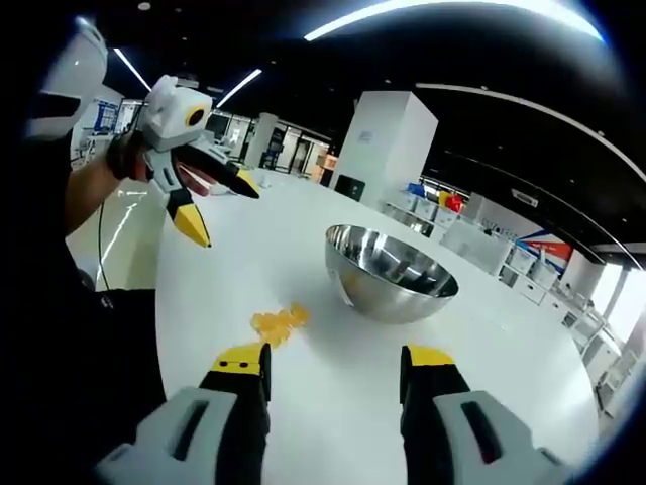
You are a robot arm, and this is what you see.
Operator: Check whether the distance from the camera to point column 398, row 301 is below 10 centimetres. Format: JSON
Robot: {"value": false}
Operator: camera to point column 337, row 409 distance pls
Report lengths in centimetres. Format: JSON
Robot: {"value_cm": 13.7}
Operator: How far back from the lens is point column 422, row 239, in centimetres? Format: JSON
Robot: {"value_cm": 100.3}
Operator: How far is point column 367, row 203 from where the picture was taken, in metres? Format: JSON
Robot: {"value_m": 2.958}
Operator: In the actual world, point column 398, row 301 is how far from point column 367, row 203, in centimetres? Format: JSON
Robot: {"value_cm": 286.0}
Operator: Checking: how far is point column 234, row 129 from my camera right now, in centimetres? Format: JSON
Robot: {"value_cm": 554.5}
